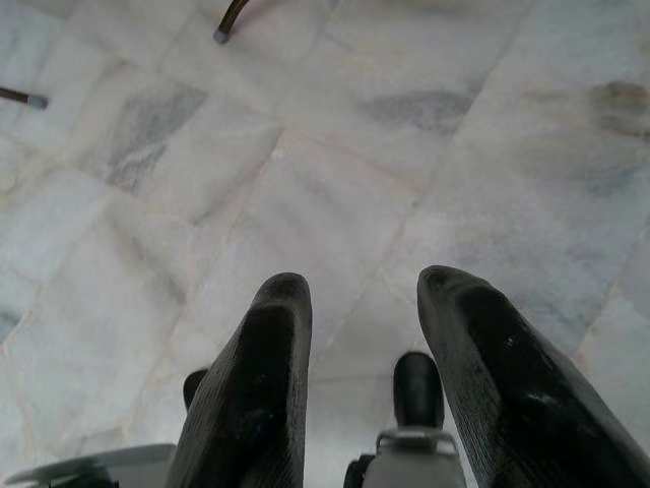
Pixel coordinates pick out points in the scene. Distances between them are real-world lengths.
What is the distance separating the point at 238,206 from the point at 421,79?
1.343 ft

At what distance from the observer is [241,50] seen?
838 millimetres

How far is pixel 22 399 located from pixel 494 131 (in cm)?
97.2

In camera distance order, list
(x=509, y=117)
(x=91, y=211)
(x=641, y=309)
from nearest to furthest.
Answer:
(x=641, y=309), (x=509, y=117), (x=91, y=211)

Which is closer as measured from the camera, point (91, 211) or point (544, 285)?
point (544, 285)

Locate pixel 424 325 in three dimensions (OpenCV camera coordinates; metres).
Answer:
(0.024, 0.021, 0.101)

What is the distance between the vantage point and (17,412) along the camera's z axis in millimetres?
751

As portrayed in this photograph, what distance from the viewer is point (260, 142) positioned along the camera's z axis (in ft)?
2.54

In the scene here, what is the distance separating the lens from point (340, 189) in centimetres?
72.5

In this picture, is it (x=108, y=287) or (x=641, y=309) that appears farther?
(x=108, y=287)

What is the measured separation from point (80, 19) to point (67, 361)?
0.74 metres

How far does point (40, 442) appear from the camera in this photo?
732 mm

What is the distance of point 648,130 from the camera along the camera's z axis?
0.67 m

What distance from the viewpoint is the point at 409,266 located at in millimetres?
677

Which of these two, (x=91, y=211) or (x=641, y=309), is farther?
(x=91, y=211)

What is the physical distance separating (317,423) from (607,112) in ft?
2.29

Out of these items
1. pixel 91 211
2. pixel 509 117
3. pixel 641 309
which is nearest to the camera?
pixel 641 309

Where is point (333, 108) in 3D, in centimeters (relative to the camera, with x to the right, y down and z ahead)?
(1.5, -24.8, 76.5)

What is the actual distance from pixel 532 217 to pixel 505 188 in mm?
63

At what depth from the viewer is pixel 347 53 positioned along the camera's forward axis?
0.79 meters

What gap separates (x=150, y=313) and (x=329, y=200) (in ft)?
1.25

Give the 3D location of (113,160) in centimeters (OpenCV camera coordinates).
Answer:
(-43.0, -16.5, 83.0)

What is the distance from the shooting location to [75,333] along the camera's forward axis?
29.98 inches
